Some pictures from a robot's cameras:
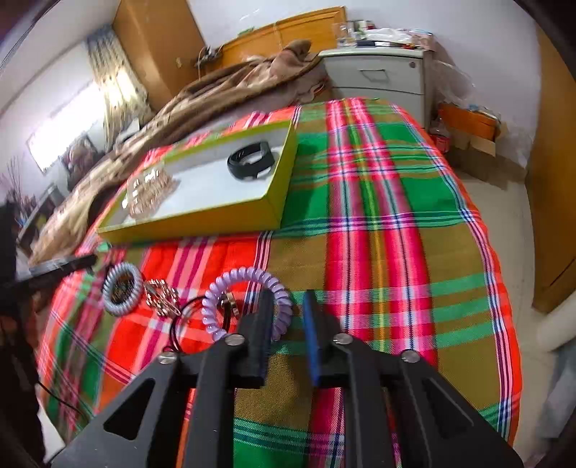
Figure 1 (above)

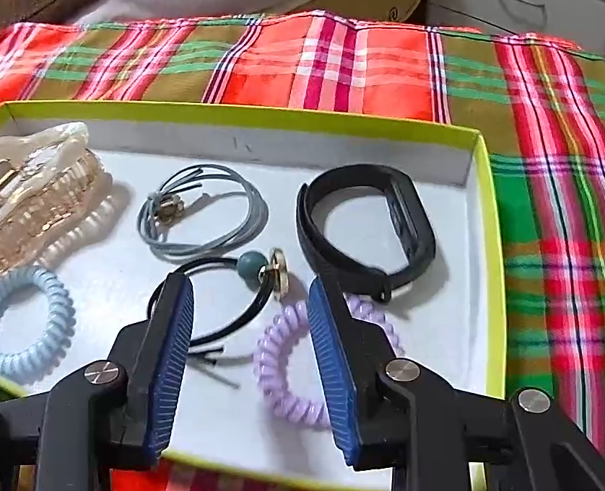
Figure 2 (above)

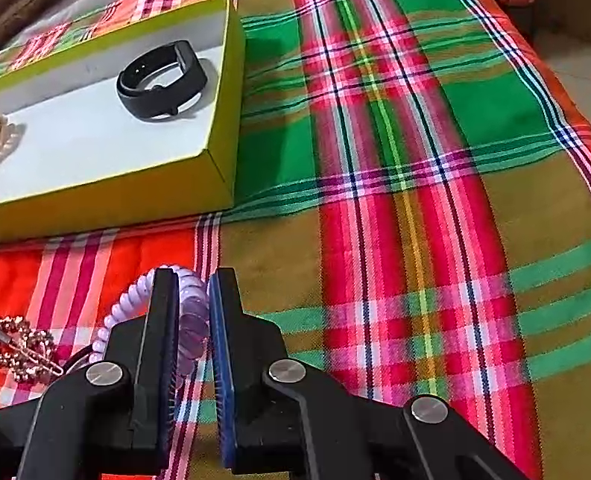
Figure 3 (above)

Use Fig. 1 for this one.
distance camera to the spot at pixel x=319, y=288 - 135 mm
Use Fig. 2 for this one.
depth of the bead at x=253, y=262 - 179 mm
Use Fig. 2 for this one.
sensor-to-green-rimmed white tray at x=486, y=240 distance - 167 mm
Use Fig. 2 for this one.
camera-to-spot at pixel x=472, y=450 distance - 75 mm
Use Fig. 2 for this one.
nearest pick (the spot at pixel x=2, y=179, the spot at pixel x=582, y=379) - the spot at pixel x=582, y=379
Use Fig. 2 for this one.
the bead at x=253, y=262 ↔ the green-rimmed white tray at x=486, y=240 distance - 94 mm
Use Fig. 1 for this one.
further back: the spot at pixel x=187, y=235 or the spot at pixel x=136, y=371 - the spot at pixel x=187, y=235
